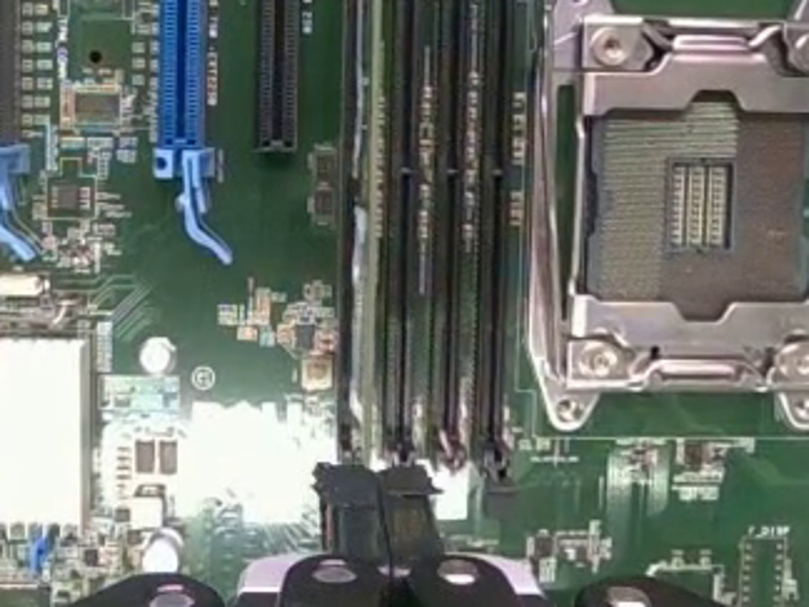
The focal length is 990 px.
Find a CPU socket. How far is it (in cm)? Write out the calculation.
Location: (700, 191)
Opposite edges: (706, 18), (706, 390)
Size in pixels = 390 - 18 = 372 px
True size: about 8.4 cm
Distance from the camera = focal length * true size / size in pixels = 990 * 8.4 / 372 = 22.4 cm
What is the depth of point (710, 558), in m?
0.230
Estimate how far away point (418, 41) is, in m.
0.218
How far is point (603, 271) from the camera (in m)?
0.221
